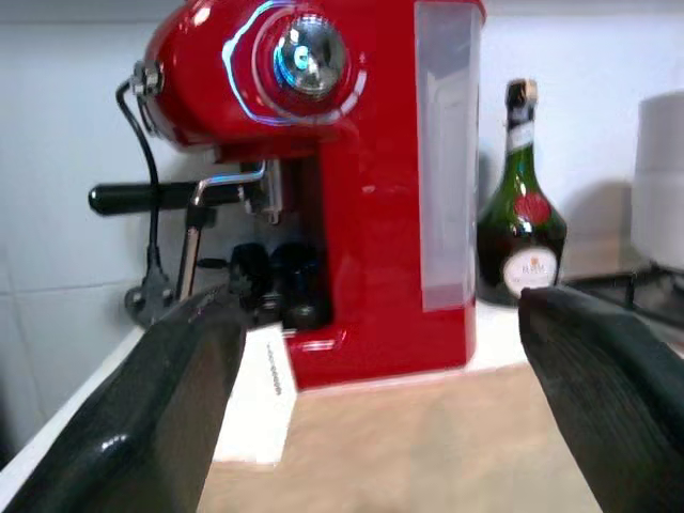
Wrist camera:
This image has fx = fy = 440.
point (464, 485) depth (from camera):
224 millimeters.
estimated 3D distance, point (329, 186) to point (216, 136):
86 millimeters.
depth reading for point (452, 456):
246 millimeters.
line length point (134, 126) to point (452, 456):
353 millimeters.
